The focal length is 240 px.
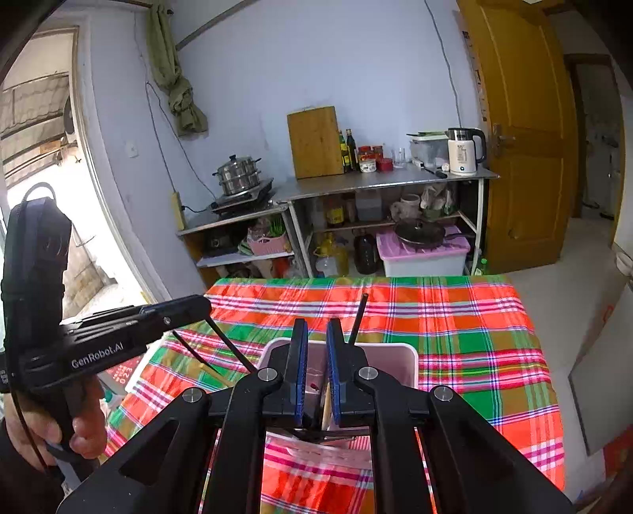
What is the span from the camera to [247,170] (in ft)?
4.246

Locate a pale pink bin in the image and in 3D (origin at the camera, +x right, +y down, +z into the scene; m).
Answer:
(400, 350), at (0.078, 0.078, 0.204)

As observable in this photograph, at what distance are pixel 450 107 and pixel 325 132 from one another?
2.806 ft

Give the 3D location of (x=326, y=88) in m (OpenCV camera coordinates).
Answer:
(0.072, -1.097, 1.224)

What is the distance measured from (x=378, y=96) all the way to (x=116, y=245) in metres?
1.779

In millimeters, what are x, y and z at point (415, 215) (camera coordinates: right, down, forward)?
(622, -305, 1392)

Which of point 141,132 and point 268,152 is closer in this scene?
point 141,132

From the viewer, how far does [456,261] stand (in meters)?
1.204

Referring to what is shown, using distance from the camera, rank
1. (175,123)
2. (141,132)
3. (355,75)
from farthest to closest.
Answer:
(175,123) > (355,75) > (141,132)

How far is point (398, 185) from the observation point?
1047mm

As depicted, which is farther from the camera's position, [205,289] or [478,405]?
[205,289]

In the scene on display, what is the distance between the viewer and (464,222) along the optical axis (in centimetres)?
132.5

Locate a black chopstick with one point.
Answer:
(358, 316)

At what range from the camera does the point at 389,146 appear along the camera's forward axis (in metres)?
1.362

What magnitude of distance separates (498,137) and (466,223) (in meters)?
0.587

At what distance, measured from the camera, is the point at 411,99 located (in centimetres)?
116.7

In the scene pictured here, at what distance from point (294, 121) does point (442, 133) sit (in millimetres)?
901

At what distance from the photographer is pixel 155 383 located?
370 mm

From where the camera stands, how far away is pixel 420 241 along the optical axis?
1223mm
